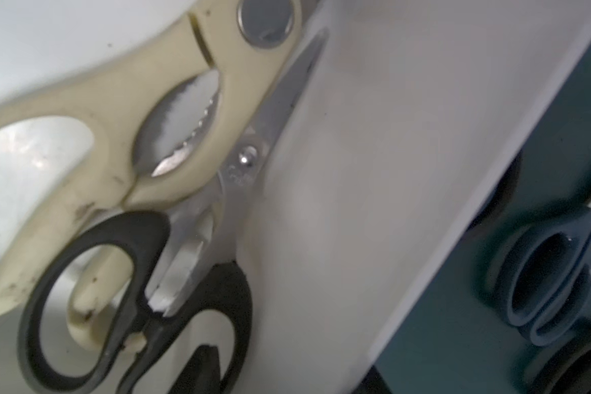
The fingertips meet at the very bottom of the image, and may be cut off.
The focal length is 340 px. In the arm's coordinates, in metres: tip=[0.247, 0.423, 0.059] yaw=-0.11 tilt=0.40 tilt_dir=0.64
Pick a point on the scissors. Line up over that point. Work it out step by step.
Scissors: pixel (548, 265)
Where the gripper would land: (262, 374)
Offset right in the image ~ 0.165 m
Offset up in the image ~ -0.007 m (as if seen from straight overhead; perspective puts the point's pixel above the landing spot)
Image right, in the arm's axes = (cos(yaw), sin(yaw)) = (cos(-0.11), sin(-0.11)) = (0.994, -0.110)
Image up, in the arm's axes = (-sin(yaw), cos(yaw)) = (0.110, 0.994)
Move = offset right * image right + offset up * image up = 0.165 * (0.994, -0.110) + (-0.007) * (0.110, 0.994) = (0.163, -0.025) m
Target = tip + move = (0.247, 0.423) + (0.163, -0.025) = (0.410, 0.398) m
Length of the move = sqrt(0.163**2 + (-0.025)**2) = 0.165 m
Already lined up (within 0.02 m)? 0.165 >= 0.02, so no
